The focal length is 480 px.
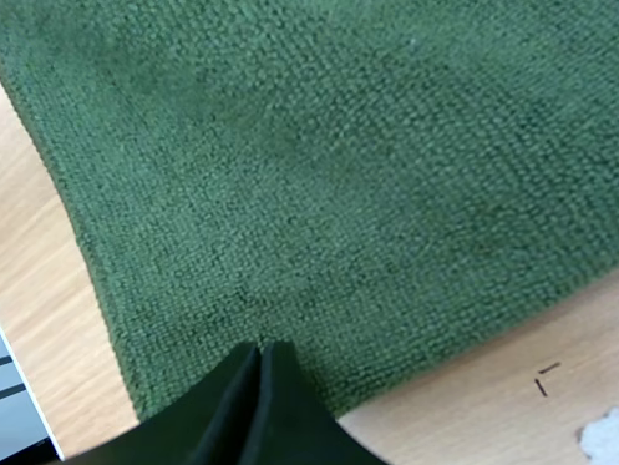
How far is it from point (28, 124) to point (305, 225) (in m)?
0.095

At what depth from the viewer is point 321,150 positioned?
0.114 meters

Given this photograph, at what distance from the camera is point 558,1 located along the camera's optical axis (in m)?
0.099

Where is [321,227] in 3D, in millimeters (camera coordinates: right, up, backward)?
(3, 1, -115)

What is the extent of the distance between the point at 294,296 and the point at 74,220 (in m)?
0.071

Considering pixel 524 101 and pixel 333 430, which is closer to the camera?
pixel 333 430

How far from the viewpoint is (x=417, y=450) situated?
0.120m

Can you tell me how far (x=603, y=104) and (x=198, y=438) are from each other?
9.6 cm

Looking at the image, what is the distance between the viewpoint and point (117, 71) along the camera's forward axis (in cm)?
13.4

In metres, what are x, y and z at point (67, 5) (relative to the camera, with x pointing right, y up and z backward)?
(-0.067, 0.063, -0.134)

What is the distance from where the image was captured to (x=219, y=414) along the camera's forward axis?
2.99 inches

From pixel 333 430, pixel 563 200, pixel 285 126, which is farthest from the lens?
pixel 285 126

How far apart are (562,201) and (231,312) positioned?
3.16 inches

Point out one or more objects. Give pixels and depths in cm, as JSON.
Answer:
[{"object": "towel", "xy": [353, 115], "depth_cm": 10.9}]

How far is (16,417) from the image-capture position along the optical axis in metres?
0.492

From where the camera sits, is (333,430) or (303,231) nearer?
(333,430)

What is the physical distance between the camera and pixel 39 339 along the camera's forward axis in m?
0.160

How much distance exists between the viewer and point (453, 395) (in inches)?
4.59
